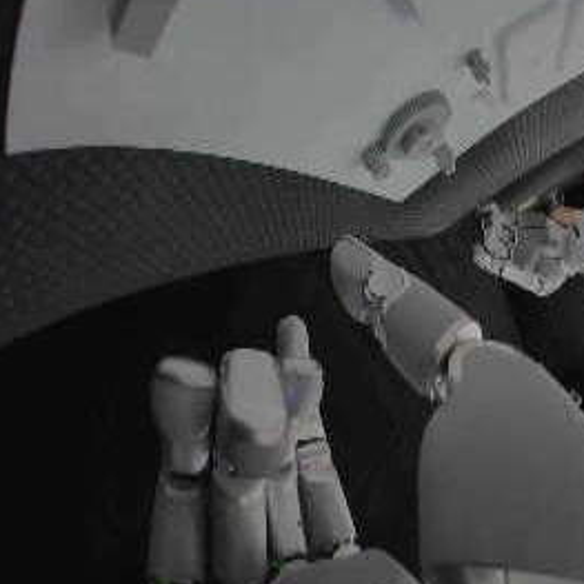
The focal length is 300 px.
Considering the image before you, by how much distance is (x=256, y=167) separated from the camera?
0.202 metres

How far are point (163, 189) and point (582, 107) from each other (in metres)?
0.569

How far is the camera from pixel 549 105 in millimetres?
277

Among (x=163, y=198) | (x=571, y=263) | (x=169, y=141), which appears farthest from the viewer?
(x=571, y=263)

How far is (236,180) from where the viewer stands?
20.4 cm

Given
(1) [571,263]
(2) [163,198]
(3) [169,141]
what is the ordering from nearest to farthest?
(3) [169,141], (2) [163,198], (1) [571,263]

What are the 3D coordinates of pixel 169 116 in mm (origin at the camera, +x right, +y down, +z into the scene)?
(-57, -65, 129)

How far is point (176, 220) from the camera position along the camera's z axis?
20.0 cm

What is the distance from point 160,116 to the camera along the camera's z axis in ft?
0.414

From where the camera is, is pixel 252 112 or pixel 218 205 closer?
pixel 252 112

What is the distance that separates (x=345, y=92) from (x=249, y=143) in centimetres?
6.1

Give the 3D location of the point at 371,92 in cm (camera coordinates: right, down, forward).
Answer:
(4.6, -10.6, 17.8)

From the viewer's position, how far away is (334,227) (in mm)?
369

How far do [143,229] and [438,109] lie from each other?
8.45 inches

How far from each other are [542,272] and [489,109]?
168 millimetres

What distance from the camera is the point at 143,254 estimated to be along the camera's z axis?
0.205 m

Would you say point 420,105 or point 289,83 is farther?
point 420,105

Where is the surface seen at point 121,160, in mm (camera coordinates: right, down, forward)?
(-85, -55, 137)

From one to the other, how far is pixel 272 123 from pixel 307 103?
2.2 centimetres

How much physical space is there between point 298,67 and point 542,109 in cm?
36.4

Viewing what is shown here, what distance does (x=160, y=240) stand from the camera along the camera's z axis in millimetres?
206

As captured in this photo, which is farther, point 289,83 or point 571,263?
point 571,263

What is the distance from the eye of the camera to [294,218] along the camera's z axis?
0.296 meters
